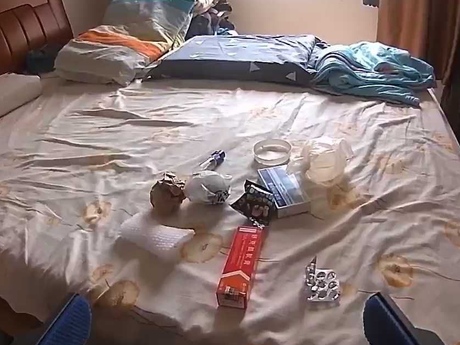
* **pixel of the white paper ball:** (208,186)
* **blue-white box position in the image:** (286,187)
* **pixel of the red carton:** (241,266)
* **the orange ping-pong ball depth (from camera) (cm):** Orange ping-pong ball not visible
